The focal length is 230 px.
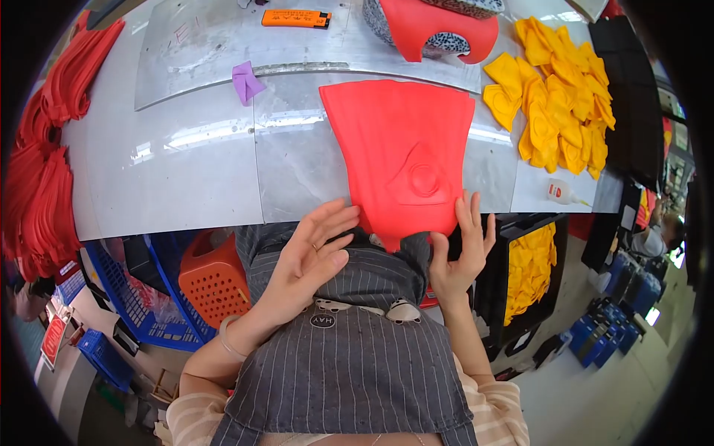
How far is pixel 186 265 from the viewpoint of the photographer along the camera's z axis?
2.140ft

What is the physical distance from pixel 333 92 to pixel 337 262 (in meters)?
0.190

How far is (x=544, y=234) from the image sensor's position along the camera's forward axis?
1.998 ft

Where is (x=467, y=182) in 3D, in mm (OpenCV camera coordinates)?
(167, -75, 304)

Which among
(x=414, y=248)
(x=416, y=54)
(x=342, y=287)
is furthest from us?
(x=414, y=248)

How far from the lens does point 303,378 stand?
0.531 ft

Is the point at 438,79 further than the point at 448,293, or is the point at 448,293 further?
the point at 448,293

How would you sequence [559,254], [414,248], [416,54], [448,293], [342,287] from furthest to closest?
[559,254], [414,248], [342,287], [448,293], [416,54]

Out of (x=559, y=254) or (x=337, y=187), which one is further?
(x=559, y=254)

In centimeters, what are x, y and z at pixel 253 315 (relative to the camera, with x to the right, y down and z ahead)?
(-11.1, 9.2, 22.5)

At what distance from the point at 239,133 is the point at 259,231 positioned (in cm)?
16.7

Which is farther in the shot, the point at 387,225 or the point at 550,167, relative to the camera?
the point at 550,167

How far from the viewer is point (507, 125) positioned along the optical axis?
0.855 feet

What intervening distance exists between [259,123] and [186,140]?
112mm

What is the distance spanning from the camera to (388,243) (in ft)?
0.951

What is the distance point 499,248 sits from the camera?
617 millimetres

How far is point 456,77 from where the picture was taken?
22.8 centimetres

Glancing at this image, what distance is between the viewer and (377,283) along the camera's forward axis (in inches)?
13.06

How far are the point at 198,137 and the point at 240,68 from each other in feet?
0.344

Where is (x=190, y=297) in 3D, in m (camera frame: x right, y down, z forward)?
(-0.598, 0.236, 0.658)

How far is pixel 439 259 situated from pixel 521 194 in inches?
8.96

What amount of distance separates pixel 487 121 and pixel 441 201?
16.5 cm

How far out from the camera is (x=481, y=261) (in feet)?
0.870
